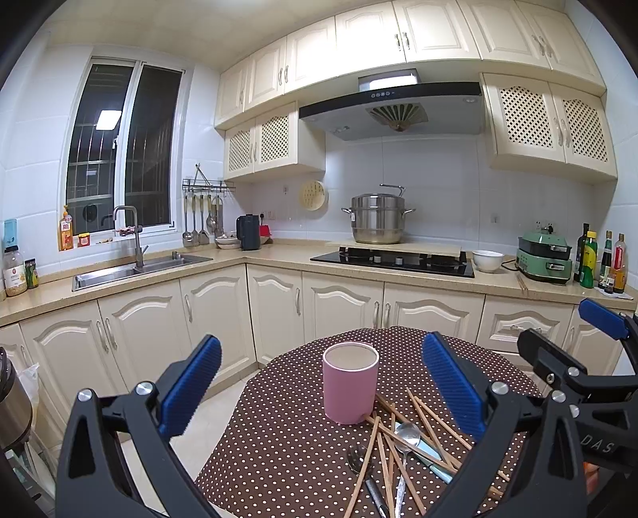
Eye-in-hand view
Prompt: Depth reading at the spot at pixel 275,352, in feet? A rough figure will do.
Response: approx. 5 ft

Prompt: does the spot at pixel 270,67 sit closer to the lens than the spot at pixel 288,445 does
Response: no

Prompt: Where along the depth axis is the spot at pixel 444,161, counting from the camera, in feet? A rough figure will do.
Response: approx. 4 ft

